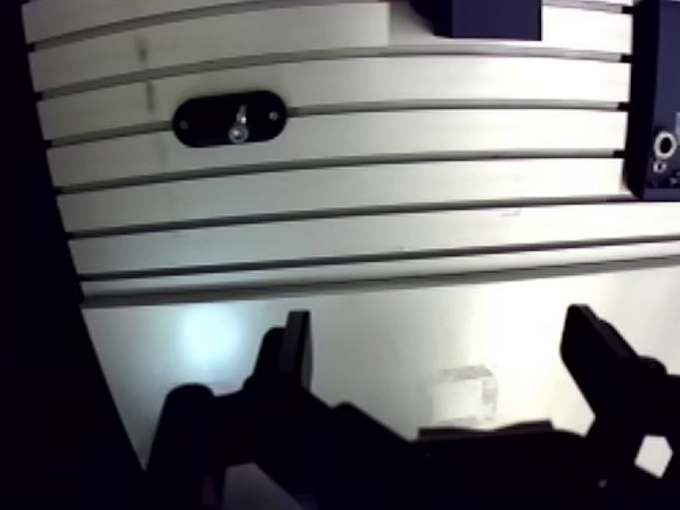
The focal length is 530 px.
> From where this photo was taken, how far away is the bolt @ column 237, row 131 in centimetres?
41.5
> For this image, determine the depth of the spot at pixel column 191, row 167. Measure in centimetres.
47.5
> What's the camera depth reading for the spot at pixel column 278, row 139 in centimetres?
46.7
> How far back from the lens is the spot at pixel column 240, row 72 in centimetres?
44.0
